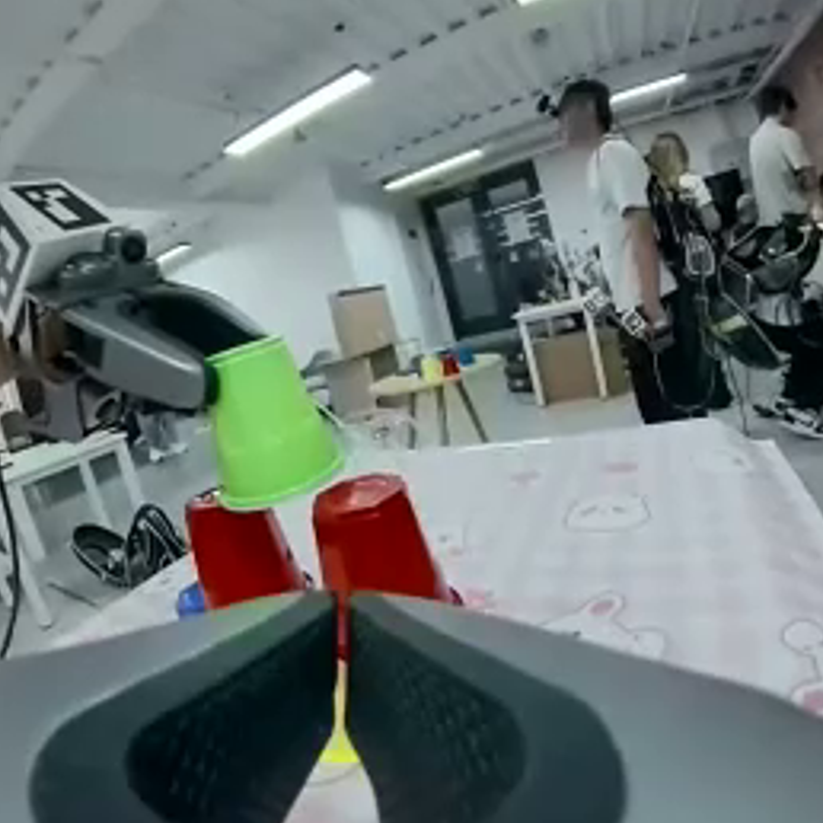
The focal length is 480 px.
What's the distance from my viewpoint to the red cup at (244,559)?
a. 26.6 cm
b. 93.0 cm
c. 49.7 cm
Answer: a. 26.6 cm
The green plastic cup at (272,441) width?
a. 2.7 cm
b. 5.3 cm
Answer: b. 5.3 cm
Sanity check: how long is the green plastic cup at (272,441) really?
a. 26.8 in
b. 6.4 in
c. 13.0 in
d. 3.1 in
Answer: d. 3.1 in
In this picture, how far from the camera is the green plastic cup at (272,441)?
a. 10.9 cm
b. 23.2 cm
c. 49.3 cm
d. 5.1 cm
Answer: b. 23.2 cm
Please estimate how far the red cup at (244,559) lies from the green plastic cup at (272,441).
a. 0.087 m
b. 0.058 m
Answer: a. 0.087 m
